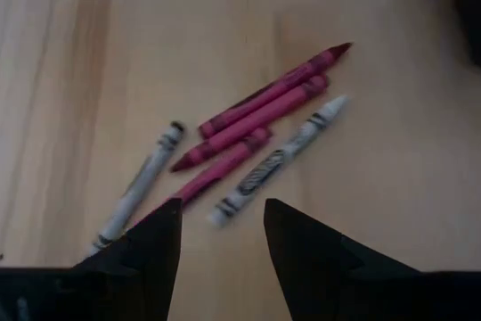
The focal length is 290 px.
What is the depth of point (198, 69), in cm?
17.1
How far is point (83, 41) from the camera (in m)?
0.20
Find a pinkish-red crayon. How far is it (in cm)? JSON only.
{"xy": [323, 61], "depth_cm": 15.0}
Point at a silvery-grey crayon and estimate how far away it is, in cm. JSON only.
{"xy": [232, 204], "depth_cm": 13.7}
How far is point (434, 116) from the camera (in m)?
0.14
